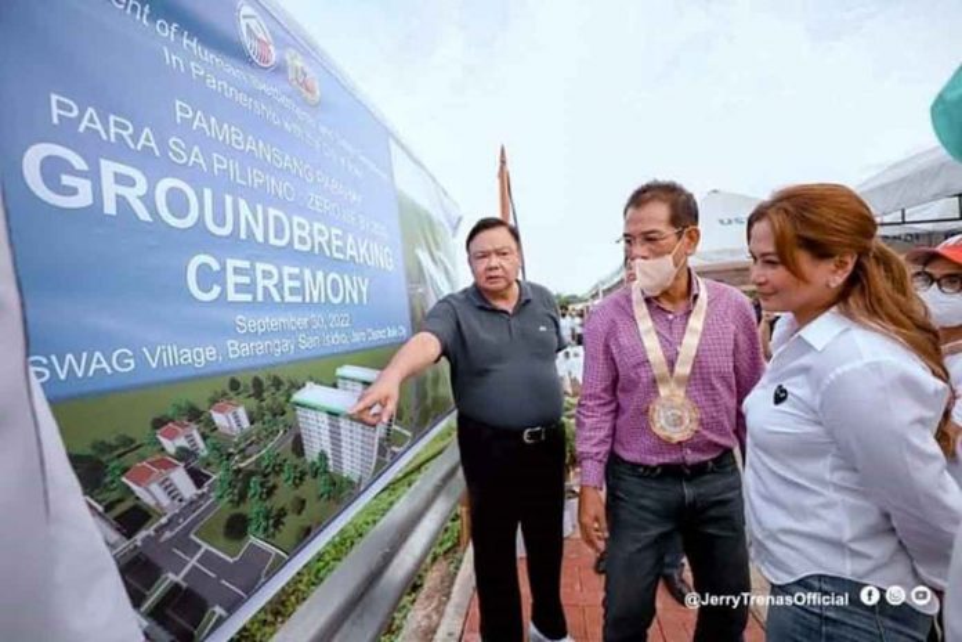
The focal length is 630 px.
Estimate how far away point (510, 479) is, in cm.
191.0
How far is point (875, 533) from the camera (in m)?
1.12
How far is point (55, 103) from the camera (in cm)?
88.7
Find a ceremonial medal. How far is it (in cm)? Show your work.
Pixel: (672, 383)
Edges: (673, 443), (695, 277)
Apparent size = sqrt((695 - 673)^2 + (443 - 277)^2) = 167 px
Actual size: about 39.5 cm
Distance = focal length * actual size / apparent size = 630 * 39.5 / 167 = 149.0 cm
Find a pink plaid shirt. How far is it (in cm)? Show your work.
Pixel: (637, 388)
Edges: (577, 440), (753, 321)
Apparent size = sqrt((753 - 577)^2 + (440 - 321)^2) = 212 px
Actual size: about 52.3 cm
Distance = focal length * actual size / apparent size = 630 * 52.3 / 212 = 155.4 cm
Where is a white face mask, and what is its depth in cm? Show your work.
Pixel: (655, 273)
Edges: (639, 287), (680, 244)
Apparent size = sqrt((680 - 639)^2 + (287 - 244)^2) = 59 px
Actual size: about 14.5 cm
Distance = focal length * actual size / apparent size = 630 * 14.5 / 59 = 154.8 cm
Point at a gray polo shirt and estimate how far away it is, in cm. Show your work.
Pixel: (502, 356)
Edges: (462, 291), (543, 424)
Apparent size = sqrt((543 - 462)^2 + (424 - 291)^2) = 156 px
Actual size: about 46.9 cm
Distance = focal length * actual size / apparent size = 630 * 46.9 / 156 = 189.4 cm
